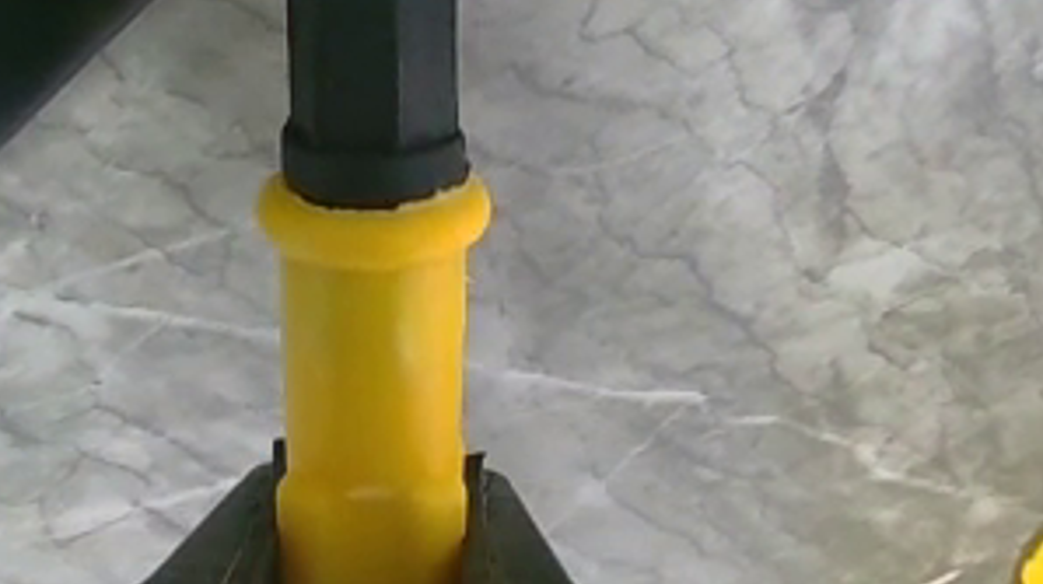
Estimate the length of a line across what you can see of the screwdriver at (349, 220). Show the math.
True size ≈ 1.8 cm
Opposite edges: (264, 220), (488, 220)
Size in pixels = 488 - 264 = 224 px
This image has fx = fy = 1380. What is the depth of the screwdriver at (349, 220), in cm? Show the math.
Distance from the camera = focal length · true size / size in pixels = 1380 · 1.8 / 224 = 11.1 cm
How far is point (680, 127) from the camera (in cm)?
15.6
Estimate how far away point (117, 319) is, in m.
0.156
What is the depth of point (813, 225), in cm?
17.2
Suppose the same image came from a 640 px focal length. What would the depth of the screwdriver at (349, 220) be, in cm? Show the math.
Distance from the camera = focal length · true size / size in pixels = 640 · 1.8 / 224 = 5.1 cm
